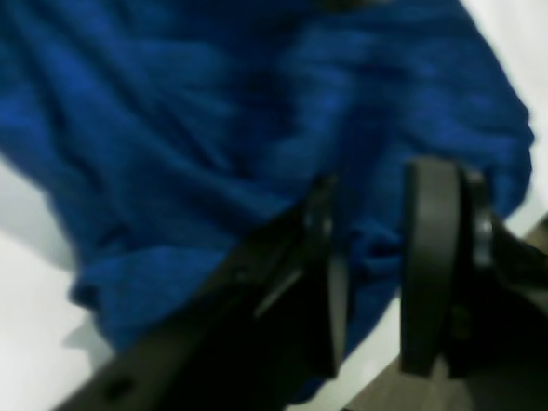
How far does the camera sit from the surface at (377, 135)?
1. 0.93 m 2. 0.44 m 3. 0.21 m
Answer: 3
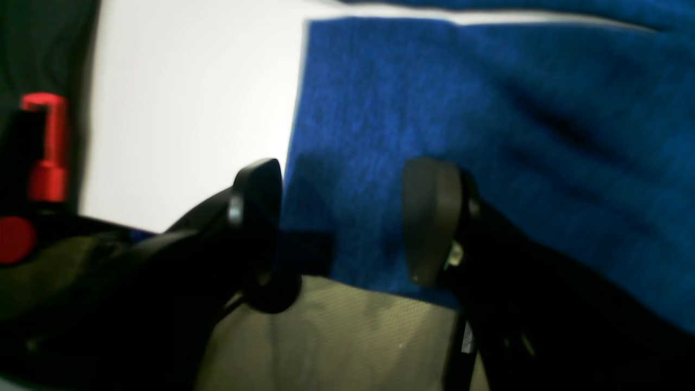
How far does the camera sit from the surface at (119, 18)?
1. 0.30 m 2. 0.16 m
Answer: 2
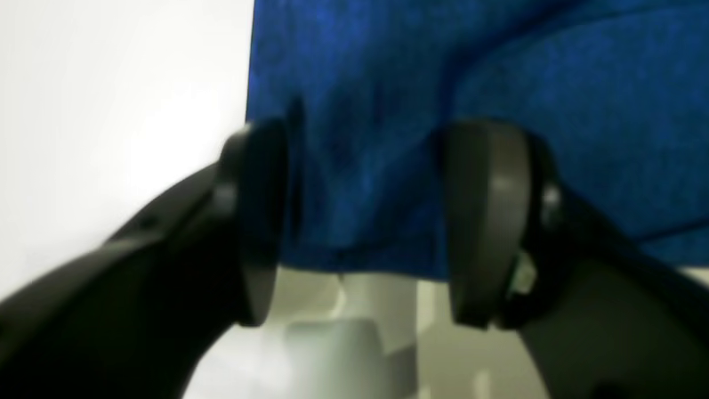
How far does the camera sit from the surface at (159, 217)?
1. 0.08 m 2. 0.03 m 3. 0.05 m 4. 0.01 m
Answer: 1
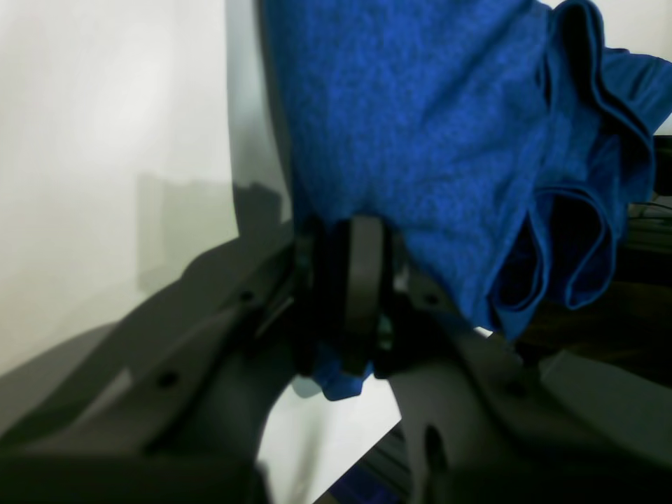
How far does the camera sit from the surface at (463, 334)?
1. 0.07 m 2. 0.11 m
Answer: 1
